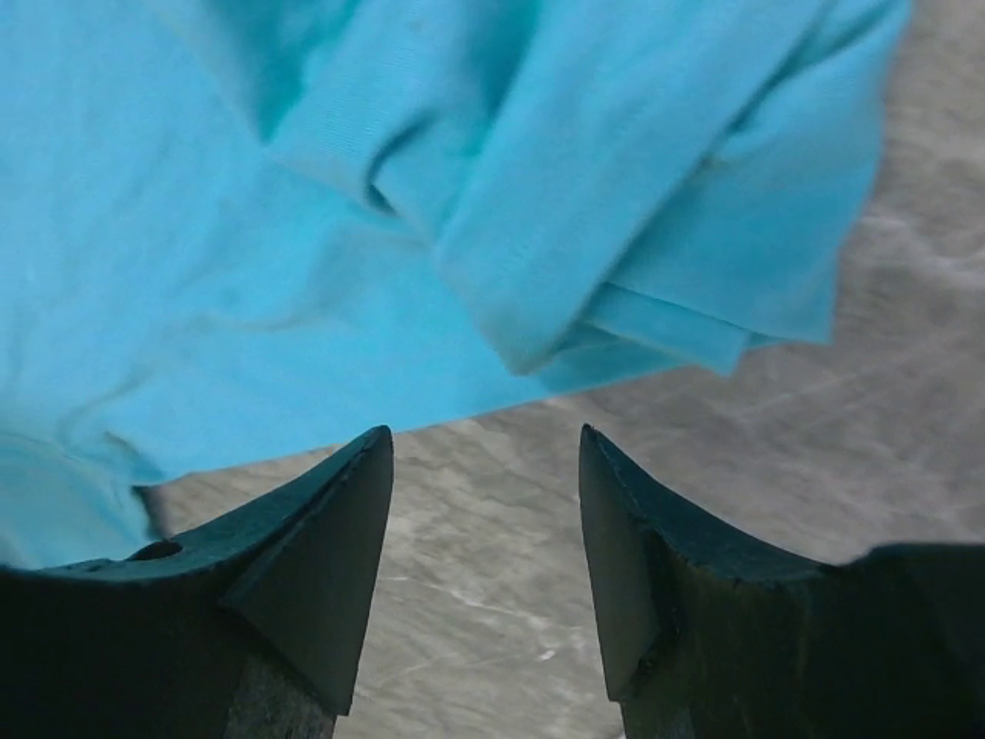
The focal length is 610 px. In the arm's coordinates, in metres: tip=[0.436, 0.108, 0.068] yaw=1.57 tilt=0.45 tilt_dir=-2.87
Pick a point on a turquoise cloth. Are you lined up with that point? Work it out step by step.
Turquoise cloth: pixel (299, 224)
Going straight down, the gripper lands at: (509, 356)
Offset right in the picture ≈ -0.064 m
Offset up in the picture ≈ 0.042 m
Picture right, in the arm's axes = (cos(yaw), sin(yaw)) = (cos(1.57), sin(1.57)) = (0.001, 1.000)
Picture up, in the arm's axes = (-sin(yaw), cos(yaw)) = (-1.000, 0.001)
Move = offset right × picture right + offset up × picture up = -0.064 × (0.001, 1.000) + 0.042 × (-1.000, 0.001) = (-0.042, -0.064) m
Goal = tip + move = (0.436, 0.108) + (-0.042, -0.064) = (0.394, 0.044) m
Distance to move = √((-0.042)² + (-0.064)²) = 0.077 m
Lined up (within 0.02 m)? 0.077 ≥ 0.02, so no
